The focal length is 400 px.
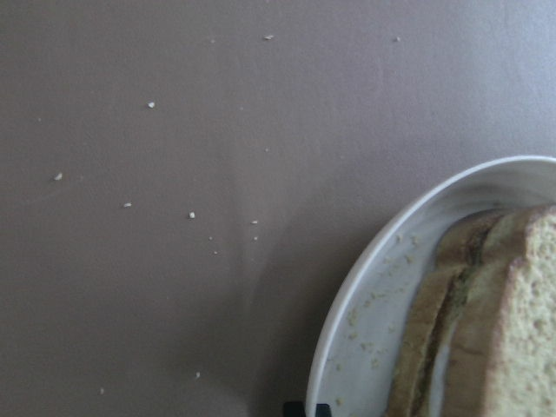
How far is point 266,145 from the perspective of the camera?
16.6cm

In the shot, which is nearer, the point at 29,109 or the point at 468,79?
the point at 29,109

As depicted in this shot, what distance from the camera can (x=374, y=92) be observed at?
18.2cm

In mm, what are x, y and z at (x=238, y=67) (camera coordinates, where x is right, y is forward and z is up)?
(-16, 163, 58)

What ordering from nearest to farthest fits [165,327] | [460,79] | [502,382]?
[502,382]
[165,327]
[460,79]

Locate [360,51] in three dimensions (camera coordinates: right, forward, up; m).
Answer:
(0.037, 0.180, 0.071)

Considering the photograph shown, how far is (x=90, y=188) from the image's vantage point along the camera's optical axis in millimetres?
146

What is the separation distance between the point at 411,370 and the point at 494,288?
4.6cm

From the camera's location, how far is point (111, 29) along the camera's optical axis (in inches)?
5.85

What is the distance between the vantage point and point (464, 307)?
0.495ft

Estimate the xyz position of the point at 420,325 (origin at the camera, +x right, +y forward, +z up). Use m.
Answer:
(0.058, 0.164, -0.047)

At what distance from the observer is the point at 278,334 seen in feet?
0.549

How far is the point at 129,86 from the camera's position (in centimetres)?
15.0

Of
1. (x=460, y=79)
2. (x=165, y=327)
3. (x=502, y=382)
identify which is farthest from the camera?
(x=460, y=79)

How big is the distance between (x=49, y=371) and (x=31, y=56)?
111mm

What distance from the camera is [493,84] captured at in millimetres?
203

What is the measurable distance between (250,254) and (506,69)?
16.2 centimetres

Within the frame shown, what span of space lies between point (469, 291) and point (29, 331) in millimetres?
160

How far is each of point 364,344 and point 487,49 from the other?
0.157 meters

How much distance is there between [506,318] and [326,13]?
5.52 inches

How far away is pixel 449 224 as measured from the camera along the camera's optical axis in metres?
0.181

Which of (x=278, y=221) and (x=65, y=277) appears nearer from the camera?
(x=65, y=277)

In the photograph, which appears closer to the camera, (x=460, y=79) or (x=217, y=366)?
(x=217, y=366)
